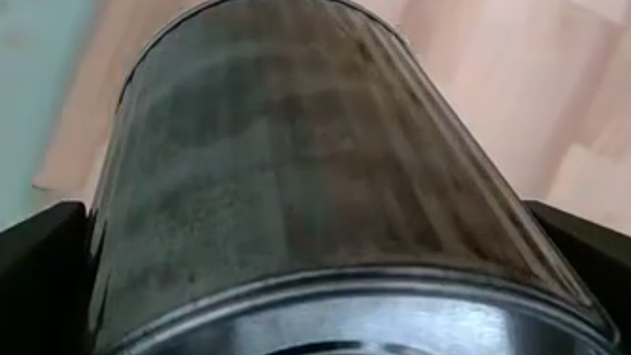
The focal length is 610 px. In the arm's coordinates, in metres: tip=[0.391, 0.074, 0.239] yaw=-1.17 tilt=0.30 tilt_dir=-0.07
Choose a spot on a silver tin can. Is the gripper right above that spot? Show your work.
Silver tin can: at (346, 314)
Spot straight below the gripper: (305, 234)
Error right in the image ~ -0.006 m, ignoring height (the point only appears right of the landing spot because of the viewpoint)
Error up in the image ~ 0.002 m
Image right, in the arm's axes = (cos(yaw), sin(yaw)) = (cos(-1.17), sin(-1.17)) = (0.390, -0.921)
Image up, in the arm's axes = (-sin(yaw), cos(yaw)) = (0.921, 0.390)
Move = error right * image right + error up * image up = -0.006 * (0.390, -0.921) + 0.002 * (0.921, 0.390) = (0.000, 0.006) m
New position = tip + move = (0.391, 0.074) + (0.000, 0.006) = (0.391, 0.080) m
Length of the move = sqrt(0.000**2 + 0.006**2) = 0.006 m
Lined up (within 0.02 m)? 0.006 < 0.02, so yes
